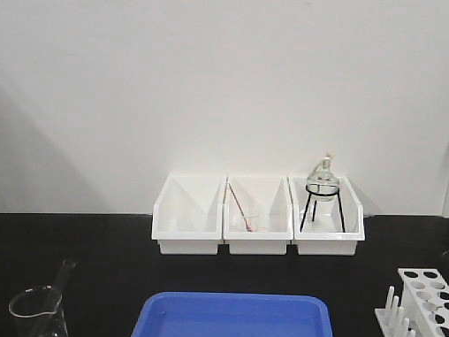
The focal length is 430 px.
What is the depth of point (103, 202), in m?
1.176
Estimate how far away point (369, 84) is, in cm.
104.9
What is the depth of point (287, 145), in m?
1.105
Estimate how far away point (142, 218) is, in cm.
117.8
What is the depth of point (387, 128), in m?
1.089
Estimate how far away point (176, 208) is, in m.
1.160
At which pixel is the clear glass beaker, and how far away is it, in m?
(44, 331), 0.729 m
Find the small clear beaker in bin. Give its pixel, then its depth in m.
(243, 221), 1.114 m
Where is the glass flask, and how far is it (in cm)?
(323, 182), 101.8 cm
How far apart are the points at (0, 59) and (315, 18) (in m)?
0.744
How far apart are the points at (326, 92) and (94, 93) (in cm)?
56.8
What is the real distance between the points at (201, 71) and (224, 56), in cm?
6.3
